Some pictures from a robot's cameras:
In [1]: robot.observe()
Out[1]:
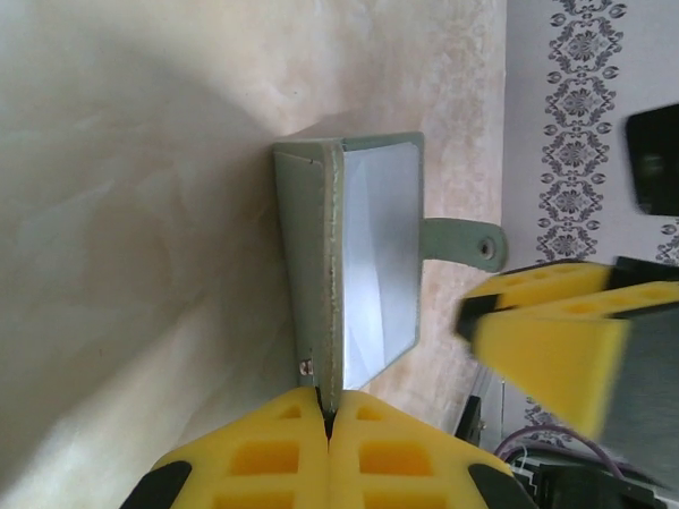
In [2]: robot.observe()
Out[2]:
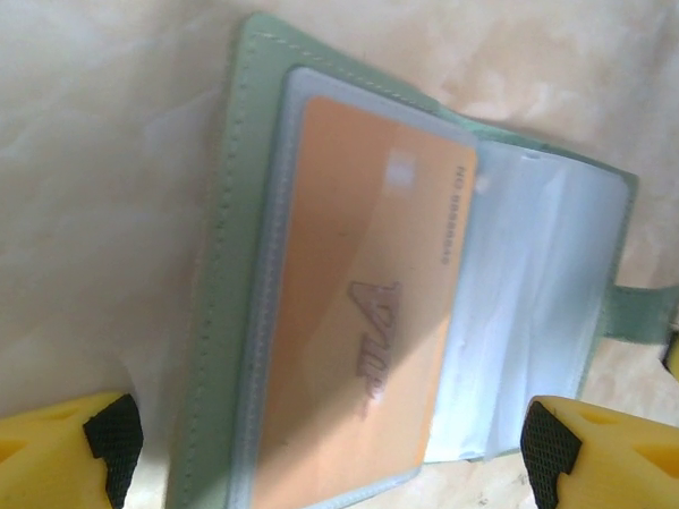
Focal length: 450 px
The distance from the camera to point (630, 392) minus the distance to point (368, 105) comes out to 4.5 inches.
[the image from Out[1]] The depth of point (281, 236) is 5.7 inches.
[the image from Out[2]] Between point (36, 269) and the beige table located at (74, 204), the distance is 0.5 inches.
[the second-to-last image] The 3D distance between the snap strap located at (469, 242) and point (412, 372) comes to 4.4 inches.
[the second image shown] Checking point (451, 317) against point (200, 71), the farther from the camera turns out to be point (451, 317).
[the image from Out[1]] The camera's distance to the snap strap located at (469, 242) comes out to 8.1 inches.
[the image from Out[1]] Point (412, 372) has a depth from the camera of 11.1 inches.
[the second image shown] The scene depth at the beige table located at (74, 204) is 3.2 inches.
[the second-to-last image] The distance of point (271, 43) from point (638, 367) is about 5.5 inches.
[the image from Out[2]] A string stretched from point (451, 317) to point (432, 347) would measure 0.5 inches.
